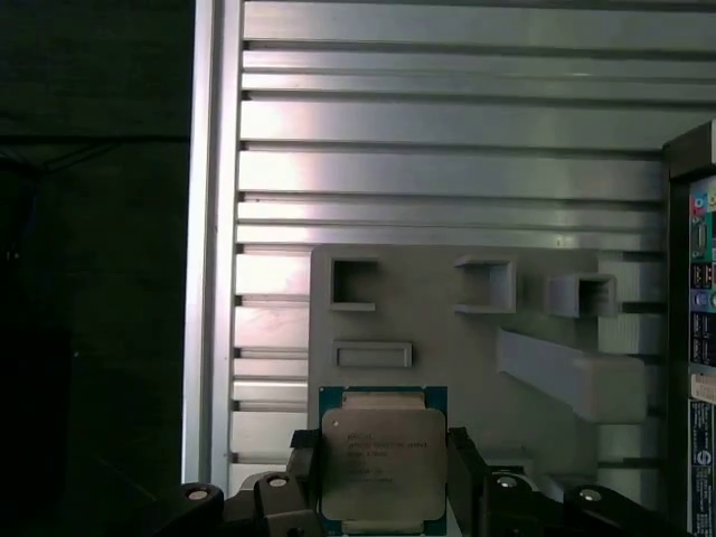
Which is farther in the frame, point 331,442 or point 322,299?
point 322,299

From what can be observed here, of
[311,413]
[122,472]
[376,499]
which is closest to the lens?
[376,499]

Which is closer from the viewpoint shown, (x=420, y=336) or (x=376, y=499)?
(x=376, y=499)

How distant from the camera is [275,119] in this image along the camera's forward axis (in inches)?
13.54

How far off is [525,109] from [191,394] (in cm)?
33.9

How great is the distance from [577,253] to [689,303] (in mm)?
86

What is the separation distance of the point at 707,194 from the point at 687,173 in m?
0.019

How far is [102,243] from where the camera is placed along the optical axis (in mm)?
1196

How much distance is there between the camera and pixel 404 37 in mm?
347

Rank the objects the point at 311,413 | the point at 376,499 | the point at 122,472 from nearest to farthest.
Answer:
the point at 376,499 → the point at 311,413 → the point at 122,472

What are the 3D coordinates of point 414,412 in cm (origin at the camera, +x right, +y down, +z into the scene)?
(2.0, 4.7, 15.1)

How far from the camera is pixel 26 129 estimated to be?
1.200m

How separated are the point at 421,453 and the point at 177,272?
1.160m

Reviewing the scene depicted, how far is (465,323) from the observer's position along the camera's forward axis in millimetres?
333

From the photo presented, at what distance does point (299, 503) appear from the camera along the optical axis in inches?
3.89

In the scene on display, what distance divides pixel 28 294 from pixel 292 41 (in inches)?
47.53

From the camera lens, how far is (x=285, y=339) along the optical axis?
339 mm

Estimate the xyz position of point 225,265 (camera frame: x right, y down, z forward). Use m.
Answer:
(-0.100, -0.006, 0.340)

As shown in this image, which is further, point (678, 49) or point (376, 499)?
point (678, 49)

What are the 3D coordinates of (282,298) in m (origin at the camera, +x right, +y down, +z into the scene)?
(-0.056, 0.019, 0.343)

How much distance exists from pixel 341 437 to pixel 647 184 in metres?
0.328

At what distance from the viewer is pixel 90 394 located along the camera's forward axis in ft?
3.850

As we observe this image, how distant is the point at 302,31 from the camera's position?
0.346 m
